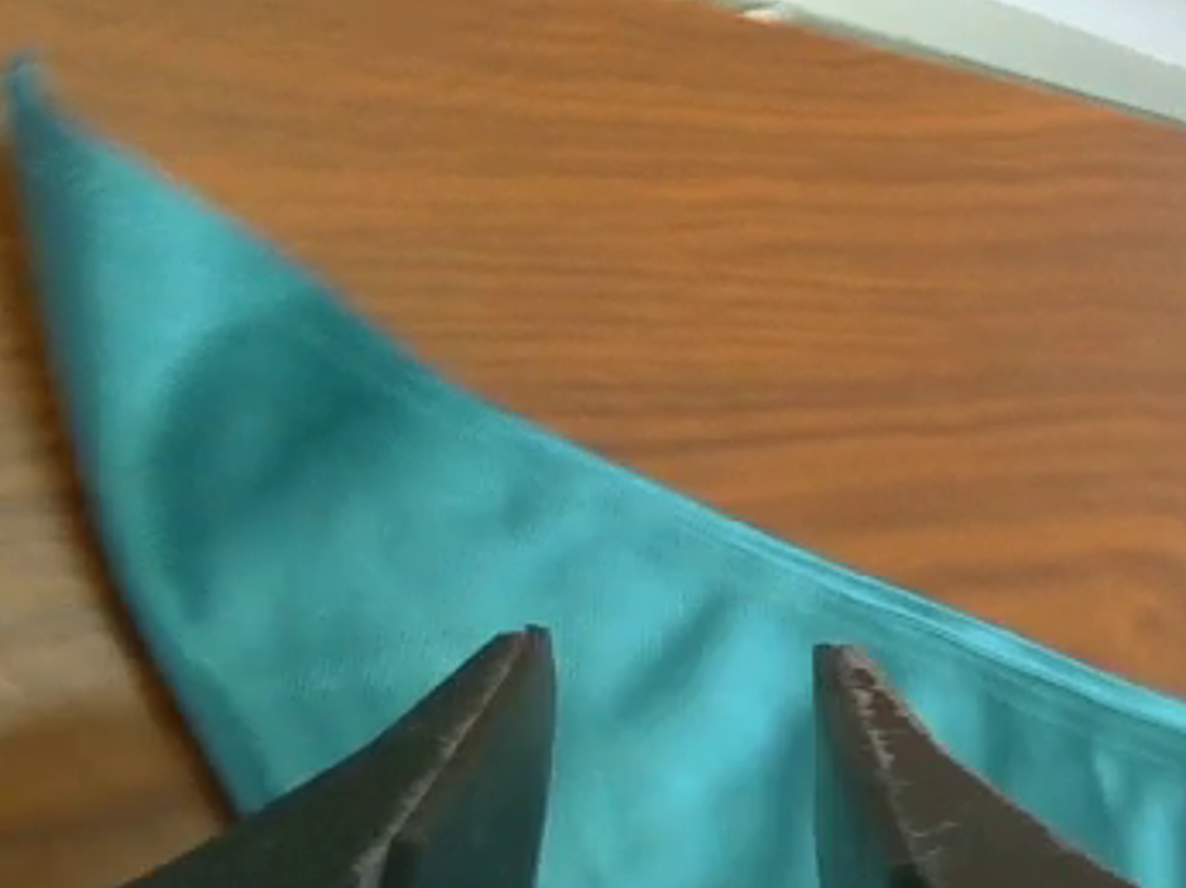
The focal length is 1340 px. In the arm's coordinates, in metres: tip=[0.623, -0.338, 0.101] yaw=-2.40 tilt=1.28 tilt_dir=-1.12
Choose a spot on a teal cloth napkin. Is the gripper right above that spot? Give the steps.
Teal cloth napkin: at (323, 522)
Where the gripper would land: (357, 726)
Error right in the image ≈ -0.011 m
Error up in the image ≈ 0.028 m
Image right, in the arm's axes = (cos(yaw), sin(yaw)) = (cos(-2.40), sin(-2.40)) = (-0.737, -0.675)
Image up, in the arm's axes = (-sin(yaw), cos(yaw)) = (0.675, -0.737)
Move = error right · image right + error up · image up = -0.011 · (-0.737, -0.675) + 0.028 · (0.675, -0.737) = (0.027, -0.013) m
Goal = tip + move = (0.623, -0.338) + (0.027, -0.013) = (0.650, -0.351) m
Length of the move = √(0.027² + (-0.013)²) = 0.030 m
Lined up (within 0.02 m)? 0.030 ≥ 0.02, so no
